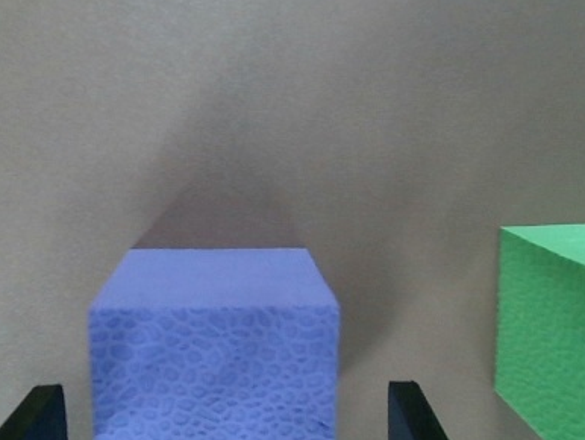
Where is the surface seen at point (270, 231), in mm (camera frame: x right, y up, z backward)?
(-7, -4, -196)

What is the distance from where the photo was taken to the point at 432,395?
0.702ft

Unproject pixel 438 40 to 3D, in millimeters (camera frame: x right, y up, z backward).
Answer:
(48, 59, -190)

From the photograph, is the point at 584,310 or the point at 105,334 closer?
the point at 105,334

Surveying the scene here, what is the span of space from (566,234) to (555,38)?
0.065 metres

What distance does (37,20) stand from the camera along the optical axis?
0.176 metres

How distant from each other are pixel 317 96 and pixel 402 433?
0.341 feet

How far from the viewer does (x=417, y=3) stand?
18.7 cm

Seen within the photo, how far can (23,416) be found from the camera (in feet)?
0.436

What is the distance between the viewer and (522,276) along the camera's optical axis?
0.193 metres

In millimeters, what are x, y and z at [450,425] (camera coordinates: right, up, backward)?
(56, -73, -217)

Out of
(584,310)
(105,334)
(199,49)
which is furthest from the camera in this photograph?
(199,49)

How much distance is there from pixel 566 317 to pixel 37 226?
163 mm

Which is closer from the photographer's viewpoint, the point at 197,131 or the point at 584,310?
the point at 584,310

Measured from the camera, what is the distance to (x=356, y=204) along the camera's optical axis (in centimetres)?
19.8

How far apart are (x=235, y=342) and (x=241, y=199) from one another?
64 millimetres

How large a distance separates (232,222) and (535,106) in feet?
0.356

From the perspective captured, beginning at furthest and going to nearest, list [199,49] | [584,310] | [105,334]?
1. [199,49]
2. [584,310]
3. [105,334]

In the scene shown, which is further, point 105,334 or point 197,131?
point 197,131

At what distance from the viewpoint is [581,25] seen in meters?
0.194

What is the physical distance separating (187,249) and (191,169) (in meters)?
0.027

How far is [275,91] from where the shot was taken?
188mm

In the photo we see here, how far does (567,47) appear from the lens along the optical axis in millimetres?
195
